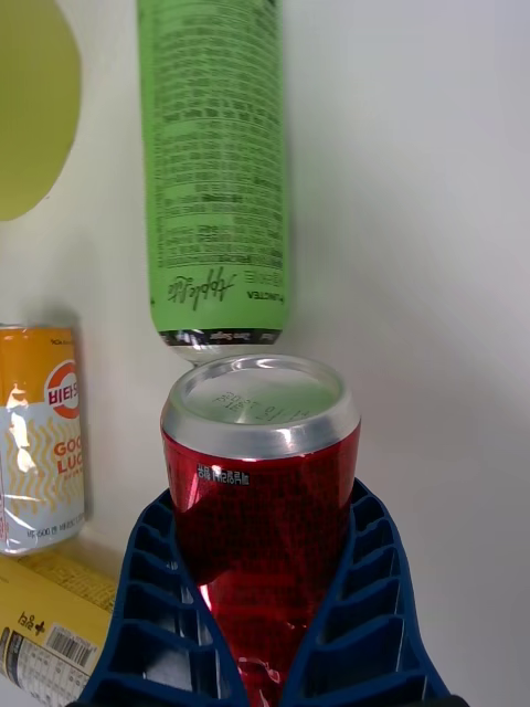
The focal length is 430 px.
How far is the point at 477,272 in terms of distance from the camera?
181 millimetres

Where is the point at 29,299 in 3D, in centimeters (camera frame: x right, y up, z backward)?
(-16.5, 3.8, -30.2)

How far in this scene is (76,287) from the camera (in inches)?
11.08

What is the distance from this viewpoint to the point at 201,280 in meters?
0.17

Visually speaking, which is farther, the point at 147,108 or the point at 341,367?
the point at 341,367

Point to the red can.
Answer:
(262, 485)

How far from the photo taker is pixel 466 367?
0.18 metres

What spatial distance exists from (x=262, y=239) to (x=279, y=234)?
0.01 meters

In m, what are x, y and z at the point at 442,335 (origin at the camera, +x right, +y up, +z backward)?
(0.078, 0.008, -0.188)

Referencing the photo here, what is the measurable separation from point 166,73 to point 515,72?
0.14 metres

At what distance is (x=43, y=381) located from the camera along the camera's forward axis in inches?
9.77

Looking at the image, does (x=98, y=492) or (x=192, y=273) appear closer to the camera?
(x=192, y=273)

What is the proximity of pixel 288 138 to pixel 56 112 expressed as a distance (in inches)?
5.97

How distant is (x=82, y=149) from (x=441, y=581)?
0.32 meters

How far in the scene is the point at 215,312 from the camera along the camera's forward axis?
0.549 ft

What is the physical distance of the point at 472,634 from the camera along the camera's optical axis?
189 millimetres

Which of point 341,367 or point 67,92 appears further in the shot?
point 67,92

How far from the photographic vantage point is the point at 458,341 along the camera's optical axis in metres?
0.18
